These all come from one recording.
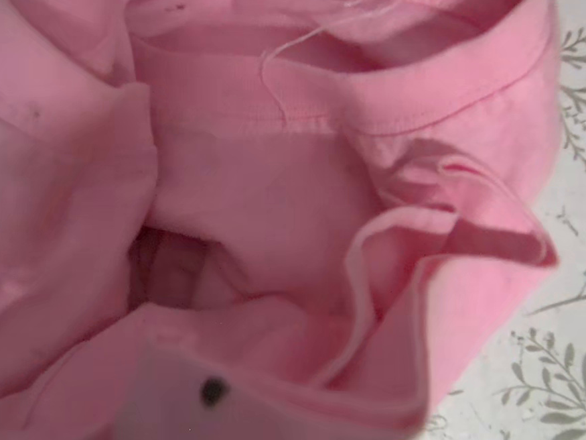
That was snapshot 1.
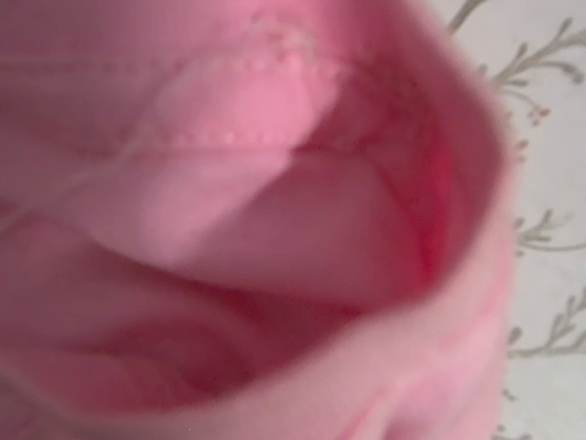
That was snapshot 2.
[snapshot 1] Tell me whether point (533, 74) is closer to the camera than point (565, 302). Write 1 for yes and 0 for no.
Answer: 1
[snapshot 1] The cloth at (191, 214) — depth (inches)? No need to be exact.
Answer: Around 6 inches.
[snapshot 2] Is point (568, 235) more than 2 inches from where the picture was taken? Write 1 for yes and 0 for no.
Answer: 1
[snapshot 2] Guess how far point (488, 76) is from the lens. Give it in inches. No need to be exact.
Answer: Approximately 4 inches.
